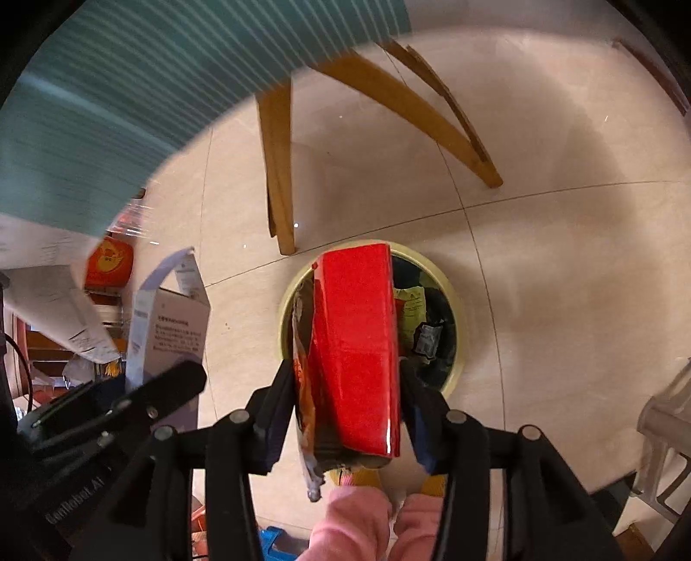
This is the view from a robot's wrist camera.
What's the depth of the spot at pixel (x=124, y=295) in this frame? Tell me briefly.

It's roughly 100.5 cm from the lens.

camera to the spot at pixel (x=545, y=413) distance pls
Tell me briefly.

39.0 cm, roughly.

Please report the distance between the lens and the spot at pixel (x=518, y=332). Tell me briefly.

Roughly 43.7 cm from the viewpoint.

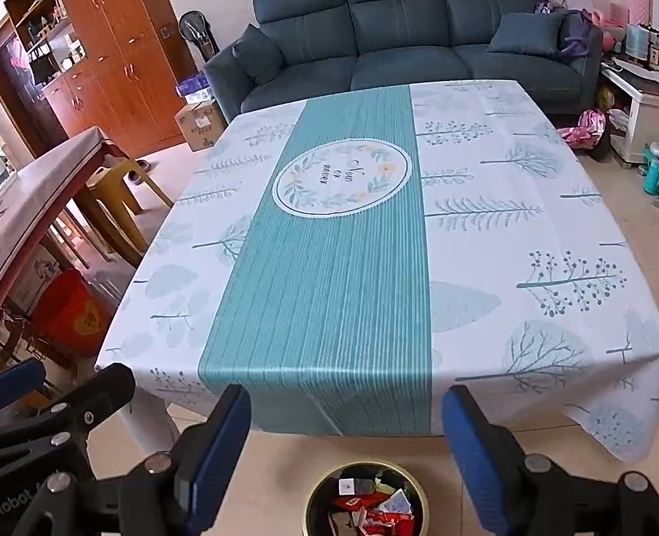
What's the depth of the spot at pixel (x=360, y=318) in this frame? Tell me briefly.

It's roughly 33.8 cm from the lens.

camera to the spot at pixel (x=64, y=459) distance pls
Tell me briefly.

7.5 cm, roughly.

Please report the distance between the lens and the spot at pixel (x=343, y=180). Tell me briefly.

Roughly 49.9 cm from the viewpoint.

